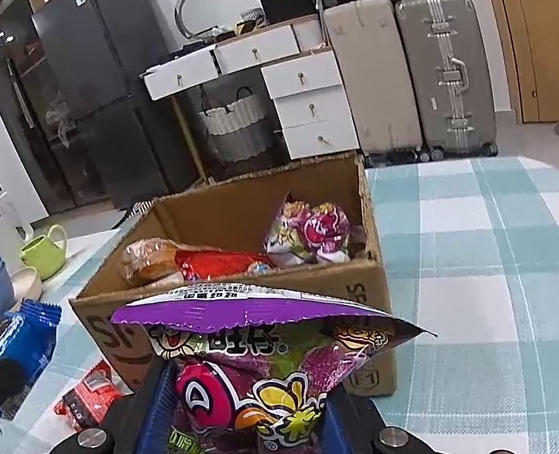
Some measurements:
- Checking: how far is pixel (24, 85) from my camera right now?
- Approx. 2.30 meters
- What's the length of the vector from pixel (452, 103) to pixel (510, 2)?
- Approx. 0.85 meters
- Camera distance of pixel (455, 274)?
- Approx. 0.32 meters
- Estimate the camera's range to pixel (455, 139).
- Approx. 1.73 meters
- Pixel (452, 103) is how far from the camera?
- Approx. 1.65 meters
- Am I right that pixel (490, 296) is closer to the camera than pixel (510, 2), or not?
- Yes
